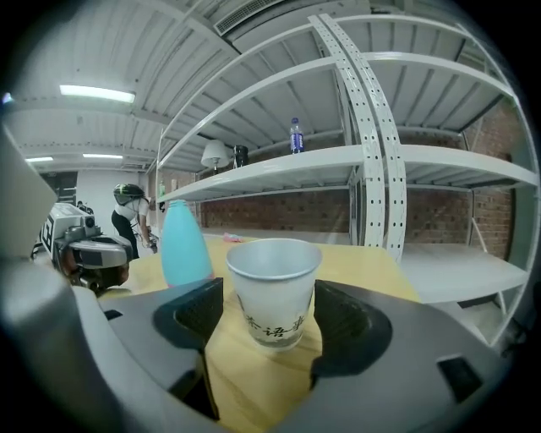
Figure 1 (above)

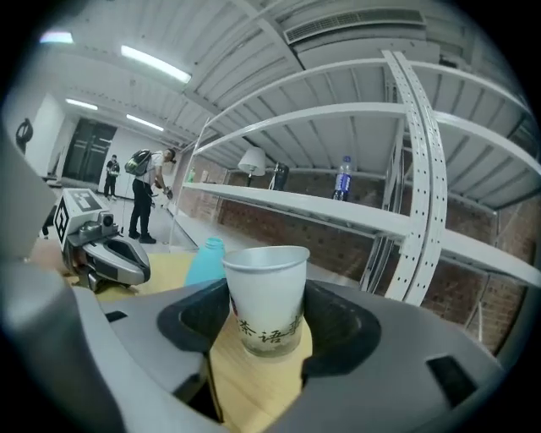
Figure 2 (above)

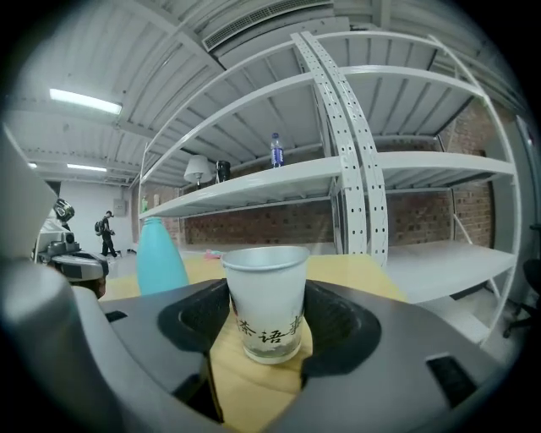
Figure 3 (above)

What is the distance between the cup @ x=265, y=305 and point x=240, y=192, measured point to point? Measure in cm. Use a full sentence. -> The Euclidean distance from the cup @ x=265, y=305 to point x=240, y=192 measures 48.5 cm.
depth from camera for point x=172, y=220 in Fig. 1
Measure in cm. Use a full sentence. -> The range from the camera to point x=172, y=220 in Fig. 1 is 16.1 cm.
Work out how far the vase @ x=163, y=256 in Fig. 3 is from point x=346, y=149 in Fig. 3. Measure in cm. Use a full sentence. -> The real-world distance between the vase @ x=163, y=256 in Fig. 3 and point x=346, y=149 in Fig. 3 is approximately 47.4 cm.
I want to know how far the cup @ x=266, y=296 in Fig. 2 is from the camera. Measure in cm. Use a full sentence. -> From the lens, the cup @ x=266, y=296 in Fig. 2 is about 7.0 cm away.
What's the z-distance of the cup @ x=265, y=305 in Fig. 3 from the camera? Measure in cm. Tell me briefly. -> The cup @ x=265, y=305 in Fig. 3 sits 7.0 cm from the camera.
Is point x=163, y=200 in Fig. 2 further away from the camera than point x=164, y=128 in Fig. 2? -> yep
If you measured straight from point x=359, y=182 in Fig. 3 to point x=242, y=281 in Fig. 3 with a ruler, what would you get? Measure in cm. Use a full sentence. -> The direct distance between point x=359, y=182 in Fig. 3 and point x=242, y=281 in Fig. 3 works out to 37.0 cm.
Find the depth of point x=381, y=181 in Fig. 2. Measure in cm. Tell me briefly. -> The scene depth at point x=381, y=181 in Fig. 2 is 74.0 cm.
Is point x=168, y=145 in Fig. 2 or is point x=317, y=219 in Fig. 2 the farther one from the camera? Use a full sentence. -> Of point x=168, y=145 in Fig. 2 and point x=317, y=219 in Fig. 2, the one with the larger depth is point x=168, y=145 in Fig. 2.
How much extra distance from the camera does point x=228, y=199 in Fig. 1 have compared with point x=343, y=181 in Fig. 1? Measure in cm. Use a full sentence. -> How much farther point x=228, y=199 in Fig. 1 is than point x=343, y=181 in Fig. 1 from the camera: 78.2 cm.
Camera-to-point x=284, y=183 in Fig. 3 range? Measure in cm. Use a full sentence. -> Measured from the camera, point x=284, y=183 in Fig. 3 is 40.2 cm away.
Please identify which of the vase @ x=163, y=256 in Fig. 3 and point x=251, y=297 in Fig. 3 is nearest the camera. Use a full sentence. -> Between the vase @ x=163, y=256 in Fig. 3 and point x=251, y=297 in Fig. 3, the one closer to the camera is point x=251, y=297 in Fig. 3.
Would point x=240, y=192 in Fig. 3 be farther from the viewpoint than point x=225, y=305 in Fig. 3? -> yep
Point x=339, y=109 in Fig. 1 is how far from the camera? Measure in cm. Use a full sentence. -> The camera sees point x=339, y=109 in Fig. 1 at a depth of 55.2 cm.
